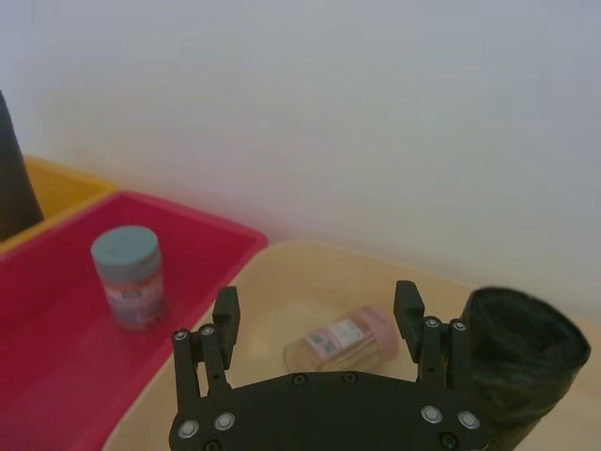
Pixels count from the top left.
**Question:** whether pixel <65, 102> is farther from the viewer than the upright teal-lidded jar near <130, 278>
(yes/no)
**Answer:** Yes

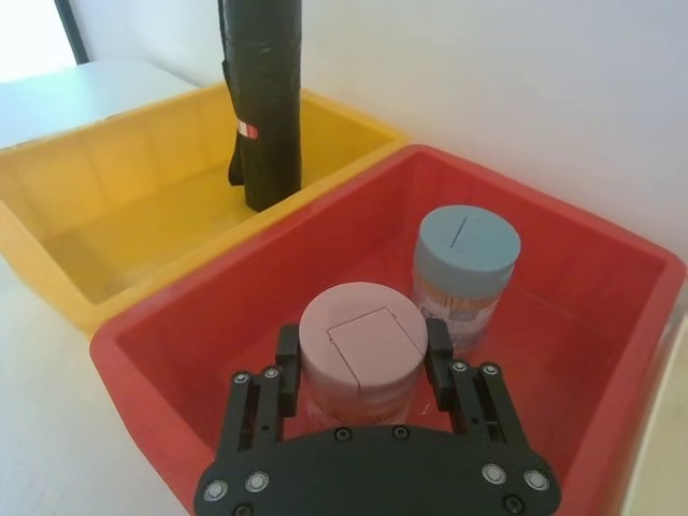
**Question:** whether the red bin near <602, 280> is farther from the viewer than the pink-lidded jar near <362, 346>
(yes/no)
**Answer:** Yes

